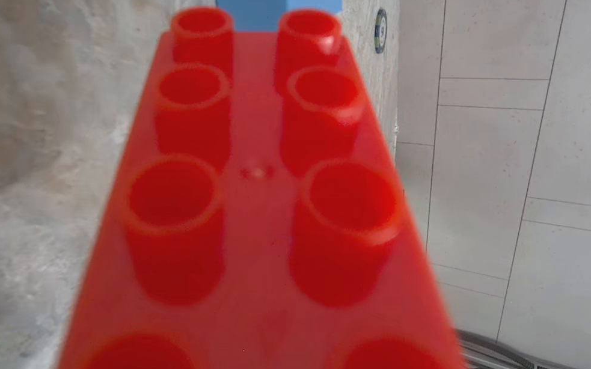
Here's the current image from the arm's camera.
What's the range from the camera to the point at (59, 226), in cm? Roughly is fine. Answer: 10 centimeters.
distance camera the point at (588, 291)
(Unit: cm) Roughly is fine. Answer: 66 centimeters.
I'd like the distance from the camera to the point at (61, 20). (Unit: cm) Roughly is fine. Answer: 9 centimeters.
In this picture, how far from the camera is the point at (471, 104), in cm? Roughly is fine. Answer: 57 centimeters.
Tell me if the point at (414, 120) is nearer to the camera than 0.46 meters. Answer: No.
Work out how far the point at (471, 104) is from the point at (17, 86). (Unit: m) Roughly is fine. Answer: 0.58 meters.
